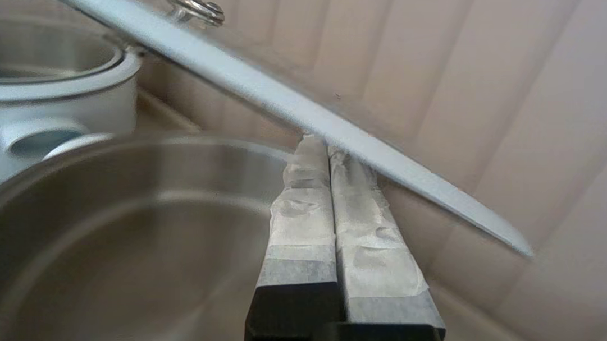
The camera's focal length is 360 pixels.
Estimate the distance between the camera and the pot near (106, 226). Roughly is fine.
Relative to the camera, the pot near (106, 226) sits at a depth of 34 centimetres.

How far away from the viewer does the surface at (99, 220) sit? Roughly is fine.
From the lens, the surface at (99, 220) is about 34 centimetres away.

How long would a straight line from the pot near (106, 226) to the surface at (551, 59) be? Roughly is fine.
The vector from the pot near (106, 226) to the surface at (551, 59) has a length of 42 centimetres.

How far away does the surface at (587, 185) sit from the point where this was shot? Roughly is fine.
In camera coordinates, the surface at (587, 185) has a depth of 30 centimetres.

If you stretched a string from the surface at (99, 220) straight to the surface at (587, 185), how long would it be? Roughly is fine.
Taking depth into account, the surface at (99, 220) and the surface at (587, 185) are 43 centimetres apart.

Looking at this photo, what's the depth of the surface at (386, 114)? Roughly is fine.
The z-distance from the camera to the surface at (386, 114) is 39 centimetres.

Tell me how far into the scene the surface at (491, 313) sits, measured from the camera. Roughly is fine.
In camera coordinates, the surface at (491, 313) has a depth of 38 centimetres.

